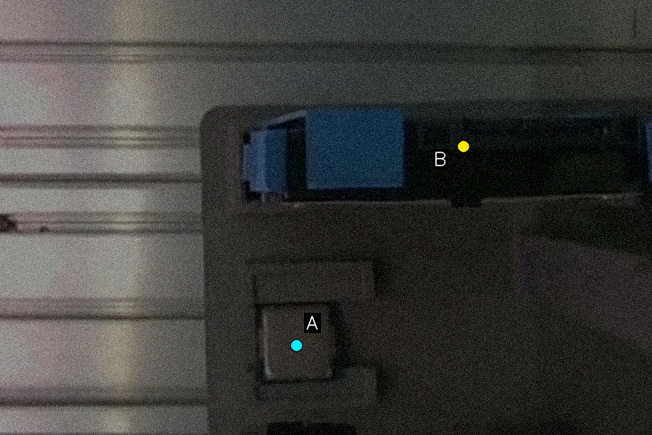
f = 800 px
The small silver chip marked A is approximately 34 mm in width.
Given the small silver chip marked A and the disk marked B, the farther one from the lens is the small silver chip.
